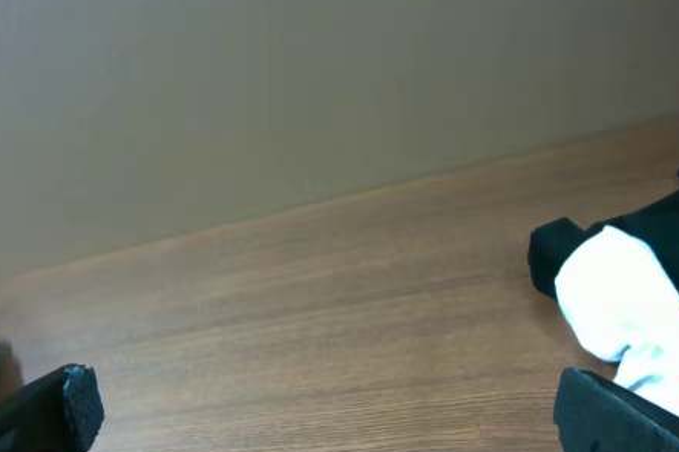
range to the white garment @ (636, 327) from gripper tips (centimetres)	26.1
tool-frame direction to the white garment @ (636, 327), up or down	down
